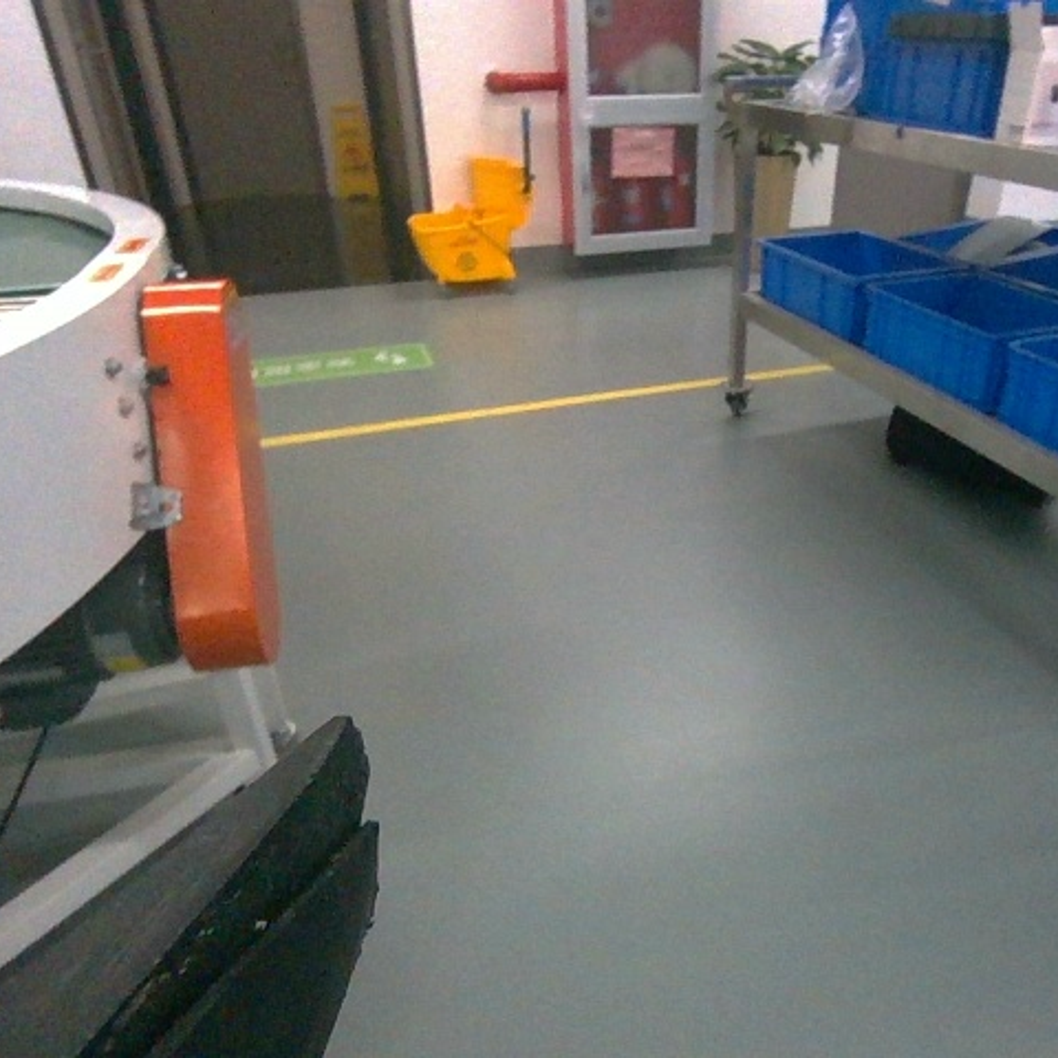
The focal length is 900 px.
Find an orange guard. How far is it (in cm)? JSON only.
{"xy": [210, 472], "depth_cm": 99.2}
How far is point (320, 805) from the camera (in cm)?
8.8
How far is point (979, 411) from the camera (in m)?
1.845
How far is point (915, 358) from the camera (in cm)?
200.3
